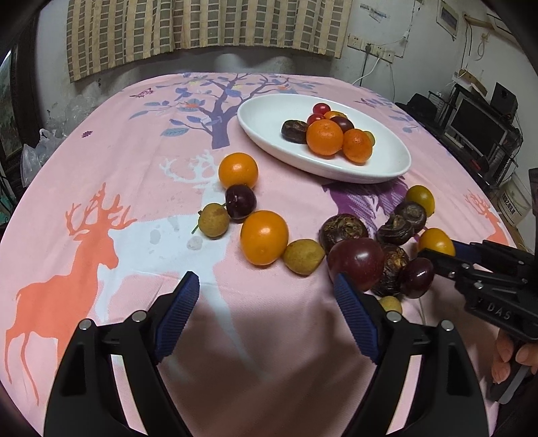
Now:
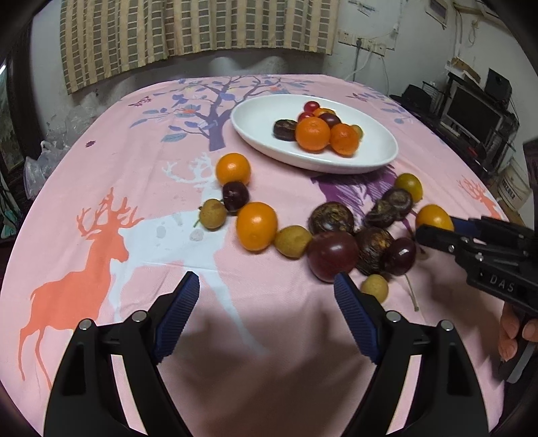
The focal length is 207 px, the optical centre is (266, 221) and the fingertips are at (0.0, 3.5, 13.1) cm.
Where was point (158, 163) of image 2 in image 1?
[156, 159]
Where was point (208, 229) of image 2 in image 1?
[208, 237]
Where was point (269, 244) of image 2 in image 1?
[277, 259]
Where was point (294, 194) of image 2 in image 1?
[304, 202]
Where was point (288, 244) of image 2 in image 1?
[299, 260]
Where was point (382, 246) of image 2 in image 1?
[397, 265]
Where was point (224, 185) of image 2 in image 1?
[228, 187]
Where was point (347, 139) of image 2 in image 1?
[361, 145]
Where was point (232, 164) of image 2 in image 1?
[237, 165]
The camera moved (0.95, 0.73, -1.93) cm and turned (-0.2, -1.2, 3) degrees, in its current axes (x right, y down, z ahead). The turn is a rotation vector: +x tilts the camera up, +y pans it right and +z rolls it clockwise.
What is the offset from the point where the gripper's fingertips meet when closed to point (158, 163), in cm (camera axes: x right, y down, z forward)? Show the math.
In image 1: (156, 159)
Lens distortion: too large to triangulate
Estimated depth: about 24.1 cm
Right of the camera: about -14.3 cm
Down from the camera: about -7.7 cm
Offset = (right, down, depth) - fingertips = (-14.3, -7.7, 24.1) - (0.0, 3.5, 13.1) = (-14.3, -11.2, 11.0) cm
Between the fingers? no
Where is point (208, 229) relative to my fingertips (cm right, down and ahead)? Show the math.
In image 1: (208, 237)
Lens distortion: small
Corrected for the turn = (208, 237) rotated by (0.2, 1.2, -3) degrees = (214, 239)
Disparity in y = 239 - 229 = 10 px
Pixels from centre = 239 - 221 = 18 px
Depth = (focal length * move down - pixels from centre * move ahead) / disparity = (207 * 0.73 - 18 * (-1.93)) / 10 = (151.11 - (-34.74)) / 10 = 185.85 / 10 = 18.6 cm
Right of the camera = (x - centre x) * depth / focal length = (208 - 266) * 18.6 / 207 = -5.2 cm
Down from the camera = (y - centre y) * depth / focal length = (229 - 221) * 18.6 / 207 = 0.7 cm
Offset = (right, down, depth) - fingertips = (-5.2, 0.7, 18.6) - (0.0, 3.5, 13.1) = (-5.2, -2.8, 5.5) cm
Between the fingers? no
